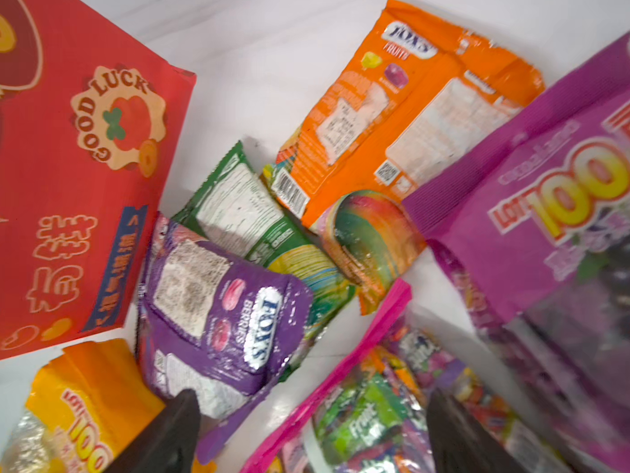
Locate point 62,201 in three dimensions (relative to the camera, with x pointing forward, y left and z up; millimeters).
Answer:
(183, 154, 20)

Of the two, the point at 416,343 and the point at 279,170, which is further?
the point at 279,170

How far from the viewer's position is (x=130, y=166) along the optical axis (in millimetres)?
212

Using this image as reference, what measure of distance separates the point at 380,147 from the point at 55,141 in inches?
7.51

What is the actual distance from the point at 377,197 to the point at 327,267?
0.05 metres

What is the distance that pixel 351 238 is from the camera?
0.20m

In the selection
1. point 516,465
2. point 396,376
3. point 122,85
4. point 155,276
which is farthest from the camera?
point 155,276

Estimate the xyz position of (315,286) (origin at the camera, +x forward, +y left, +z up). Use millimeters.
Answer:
(200, 0, -31)

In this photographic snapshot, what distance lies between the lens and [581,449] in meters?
0.13

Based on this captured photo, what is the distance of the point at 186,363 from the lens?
0.19 m

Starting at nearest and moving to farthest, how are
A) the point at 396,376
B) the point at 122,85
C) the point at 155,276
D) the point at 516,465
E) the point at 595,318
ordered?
the point at 516,465 → the point at 595,318 → the point at 396,376 → the point at 122,85 → the point at 155,276

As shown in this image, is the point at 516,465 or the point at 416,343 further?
the point at 416,343

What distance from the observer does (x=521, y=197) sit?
0.482ft

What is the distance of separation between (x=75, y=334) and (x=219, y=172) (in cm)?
15.8

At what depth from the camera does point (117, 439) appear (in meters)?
0.19

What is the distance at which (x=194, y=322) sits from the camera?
0.19m

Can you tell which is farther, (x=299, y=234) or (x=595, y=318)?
(x=299, y=234)

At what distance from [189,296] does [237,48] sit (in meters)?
0.21

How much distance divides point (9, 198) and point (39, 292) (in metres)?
0.06

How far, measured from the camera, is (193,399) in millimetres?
92

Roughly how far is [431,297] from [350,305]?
0.06 m

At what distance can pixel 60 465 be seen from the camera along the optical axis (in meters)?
0.20

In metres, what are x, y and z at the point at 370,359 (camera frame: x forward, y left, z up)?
(0.188, -0.034, -0.071)
